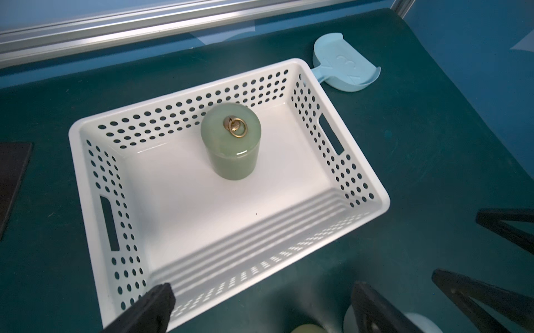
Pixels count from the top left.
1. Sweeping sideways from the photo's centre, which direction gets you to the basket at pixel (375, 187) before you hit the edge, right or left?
Right
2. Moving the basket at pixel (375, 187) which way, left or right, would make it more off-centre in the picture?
Right
